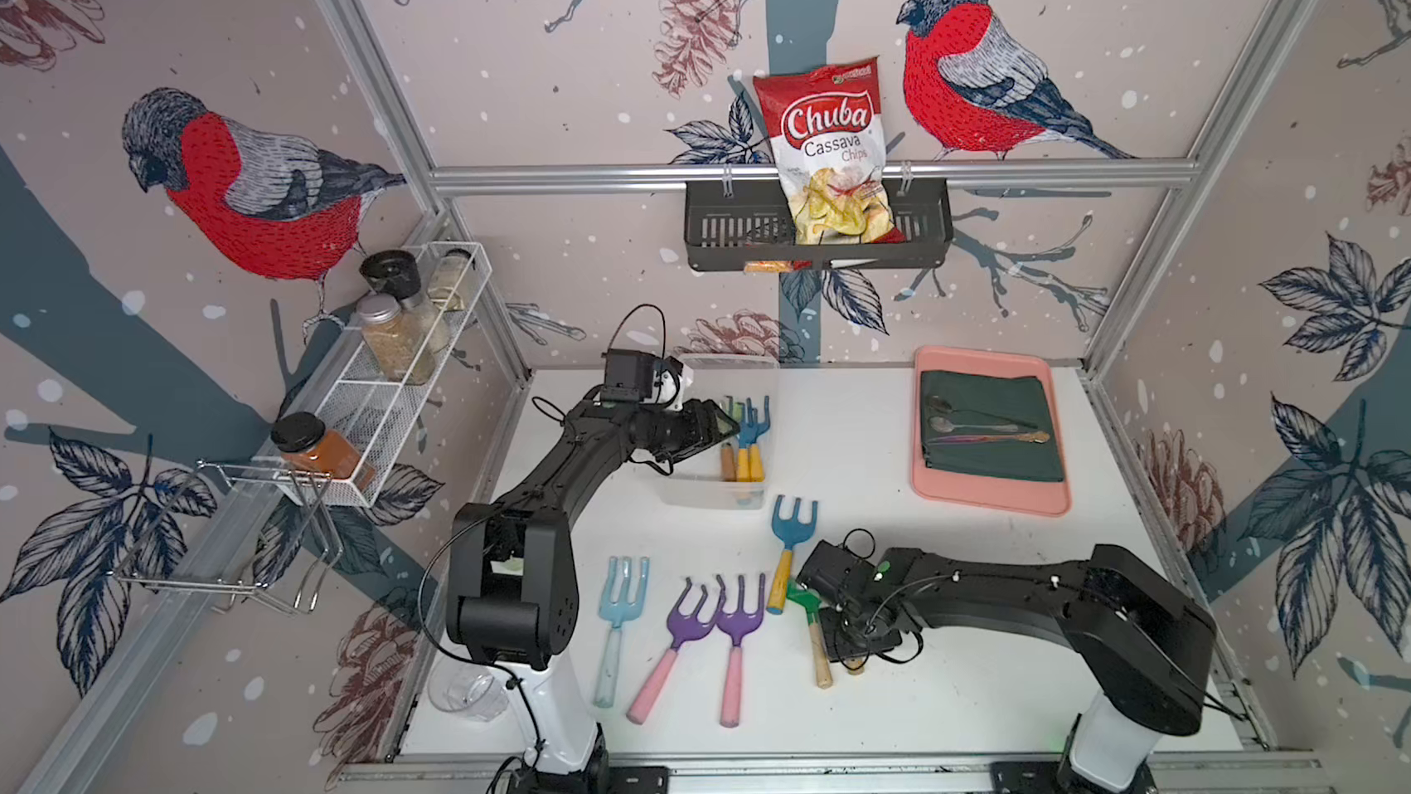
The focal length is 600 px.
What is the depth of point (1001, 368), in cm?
123.0
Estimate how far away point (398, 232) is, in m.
0.928
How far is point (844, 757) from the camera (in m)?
0.801
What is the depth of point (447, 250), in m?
0.920
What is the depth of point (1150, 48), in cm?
83.8
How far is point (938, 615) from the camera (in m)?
0.595
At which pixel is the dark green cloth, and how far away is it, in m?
(972, 425), 1.131 m
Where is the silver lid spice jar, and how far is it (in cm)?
(405, 352), 74.2 cm
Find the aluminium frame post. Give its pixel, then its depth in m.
(380, 48), 0.815 m
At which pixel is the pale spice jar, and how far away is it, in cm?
(448, 284), 85.8 cm
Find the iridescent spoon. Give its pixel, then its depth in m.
(1041, 435), 1.107 m
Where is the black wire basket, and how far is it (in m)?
(724, 222), 0.962 m
